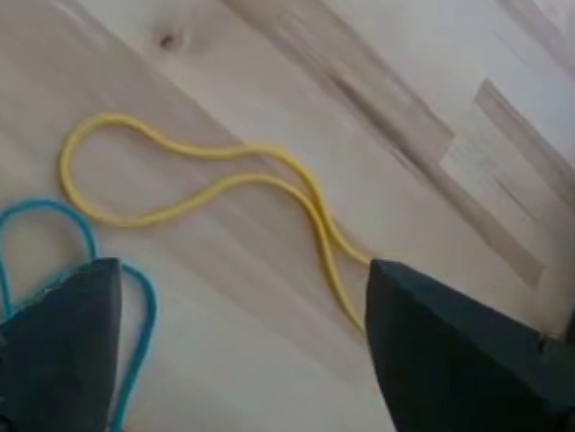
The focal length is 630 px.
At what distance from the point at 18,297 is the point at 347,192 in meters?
0.116

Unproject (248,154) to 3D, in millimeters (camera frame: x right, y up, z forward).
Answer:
(-13, 20, 206)

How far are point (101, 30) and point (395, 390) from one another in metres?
0.134

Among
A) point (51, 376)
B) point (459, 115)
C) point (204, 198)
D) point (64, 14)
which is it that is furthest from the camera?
point (459, 115)

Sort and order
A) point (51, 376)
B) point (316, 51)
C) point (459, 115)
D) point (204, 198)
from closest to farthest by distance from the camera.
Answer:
point (51, 376) < point (204, 198) < point (316, 51) < point (459, 115)

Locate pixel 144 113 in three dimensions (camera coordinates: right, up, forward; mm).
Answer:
(-44, 31, 186)

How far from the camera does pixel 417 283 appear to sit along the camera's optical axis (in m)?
0.100

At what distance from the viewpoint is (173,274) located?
0.631ft

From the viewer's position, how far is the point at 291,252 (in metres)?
0.215

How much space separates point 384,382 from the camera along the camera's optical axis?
0.338ft

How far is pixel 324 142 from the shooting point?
221 millimetres

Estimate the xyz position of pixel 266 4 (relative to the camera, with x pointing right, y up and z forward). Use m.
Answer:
(-0.008, 0.070, 0.208)

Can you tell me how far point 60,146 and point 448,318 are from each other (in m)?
0.127

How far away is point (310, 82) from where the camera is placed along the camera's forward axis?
21.8 centimetres

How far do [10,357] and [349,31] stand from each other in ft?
0.610

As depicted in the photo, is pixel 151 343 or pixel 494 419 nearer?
pixel 494 419

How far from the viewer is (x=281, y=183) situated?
0.695 feet

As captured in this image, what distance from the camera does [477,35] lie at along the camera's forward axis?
0.849 ft

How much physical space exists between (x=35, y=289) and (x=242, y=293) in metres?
0.066

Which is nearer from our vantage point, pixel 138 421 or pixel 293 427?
pixel 138 421

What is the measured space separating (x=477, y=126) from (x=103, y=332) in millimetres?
204

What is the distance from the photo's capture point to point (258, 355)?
0.209m

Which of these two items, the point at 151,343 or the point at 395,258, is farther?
the point at 395,258
